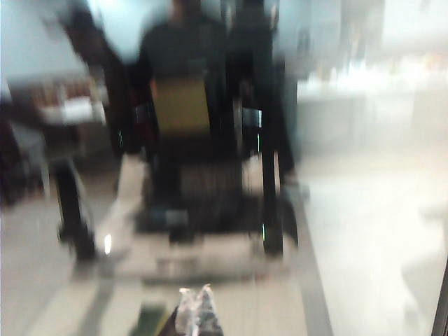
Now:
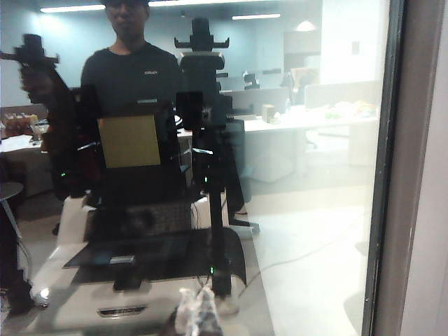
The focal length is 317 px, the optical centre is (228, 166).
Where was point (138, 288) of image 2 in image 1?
[191, 241]
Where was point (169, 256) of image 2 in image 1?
[220, 214]
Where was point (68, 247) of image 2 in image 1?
[127, 201]
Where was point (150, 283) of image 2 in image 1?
[202, 237]
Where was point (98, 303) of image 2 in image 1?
[154, 253]
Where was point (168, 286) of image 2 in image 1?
[219, 241]
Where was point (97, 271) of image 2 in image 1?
[153, 224]
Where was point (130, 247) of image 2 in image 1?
[184, 205]
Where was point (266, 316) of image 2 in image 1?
[317, 276]
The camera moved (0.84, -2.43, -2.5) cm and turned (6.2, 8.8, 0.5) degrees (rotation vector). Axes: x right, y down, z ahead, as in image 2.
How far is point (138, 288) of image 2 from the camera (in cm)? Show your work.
In image 1: (191, 241)
Lens distortion: small
Corrected for the turn = (191, 241) rotated by (-6.2, -8.8, -0.5) degrees = (139, 282)
Parallax in y = 282 - 288 = -6 px, too small to triangulate
Depth ≈ 104.7 cm
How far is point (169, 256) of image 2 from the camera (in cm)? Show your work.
In image 1: (220, 214)
Lens distortion: small
Corrected for the turn = (220, 214) rotated by (-6.2, -8.8, -0.5) degrees = (170, 251)
Parallax in y = 251 - 256 = -5 px, too small to triangulate
Depth ≈ 112.0 cm
